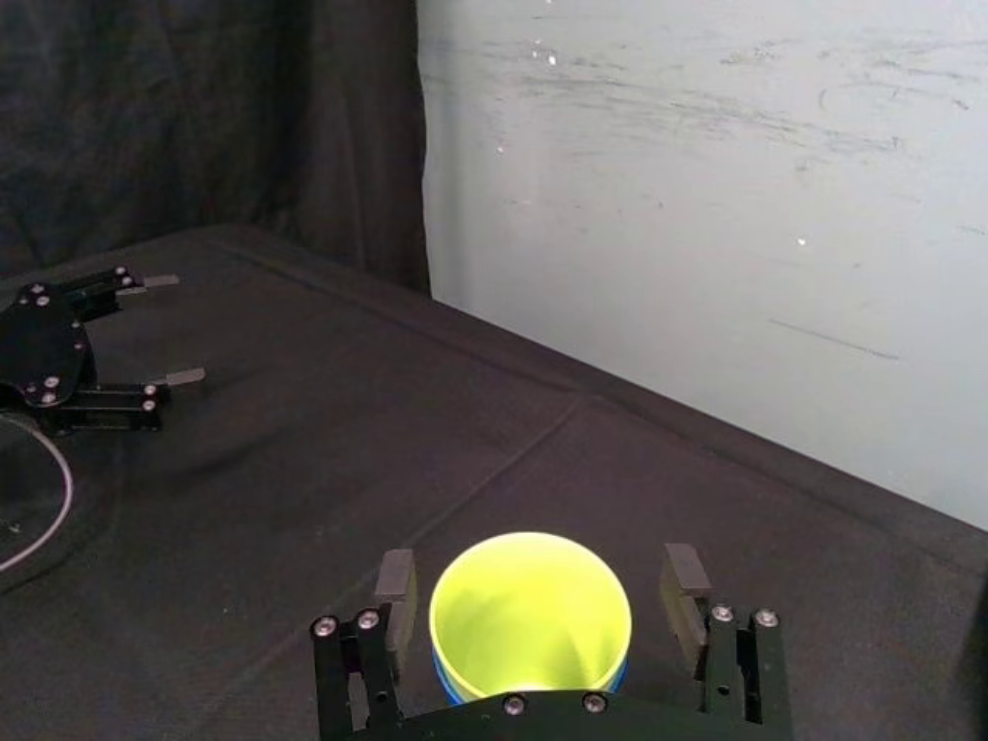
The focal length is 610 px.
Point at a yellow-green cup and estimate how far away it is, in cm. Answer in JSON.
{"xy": [530, 613], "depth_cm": 22.4}
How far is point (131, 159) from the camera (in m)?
0.663
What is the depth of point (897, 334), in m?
0.556
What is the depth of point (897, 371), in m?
0.569
